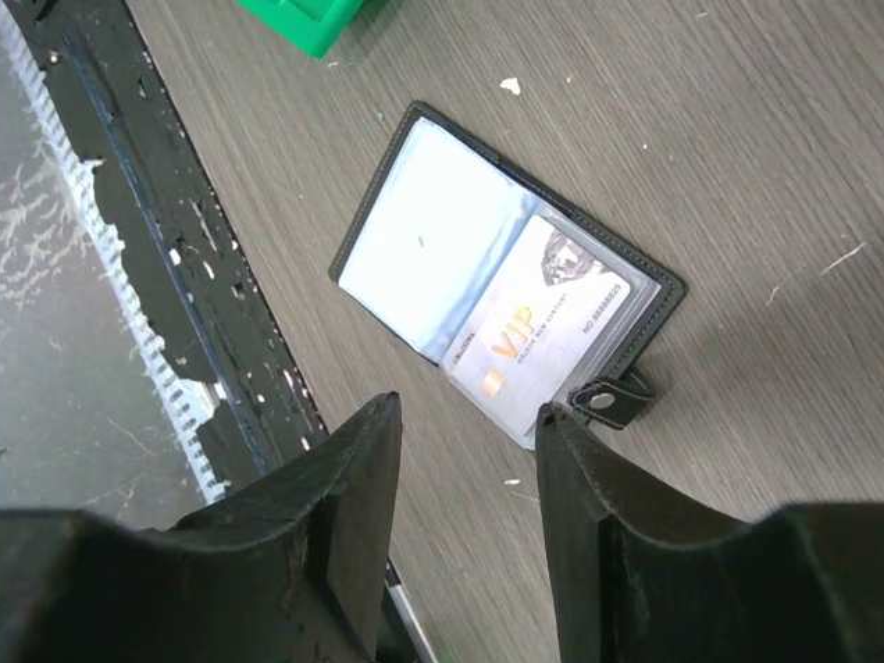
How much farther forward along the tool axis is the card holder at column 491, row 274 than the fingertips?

0.117 meters

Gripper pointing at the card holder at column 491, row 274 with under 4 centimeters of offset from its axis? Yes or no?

No

